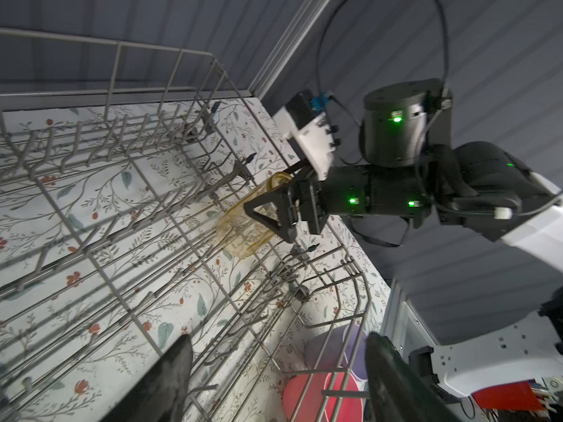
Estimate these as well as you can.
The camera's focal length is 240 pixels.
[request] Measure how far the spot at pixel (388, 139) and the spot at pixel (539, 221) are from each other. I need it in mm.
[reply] 150 millimeters
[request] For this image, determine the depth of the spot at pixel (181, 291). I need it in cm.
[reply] Looks like 34.7 centimeters.
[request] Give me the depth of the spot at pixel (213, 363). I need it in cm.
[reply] Somewhere near 33.0 centimeters.
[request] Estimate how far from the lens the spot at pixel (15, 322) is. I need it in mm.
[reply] The depth is 235 millimeters.
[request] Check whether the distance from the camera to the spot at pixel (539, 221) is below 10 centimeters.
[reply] no
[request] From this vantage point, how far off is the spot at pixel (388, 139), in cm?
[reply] Around 21.6 centimeters.
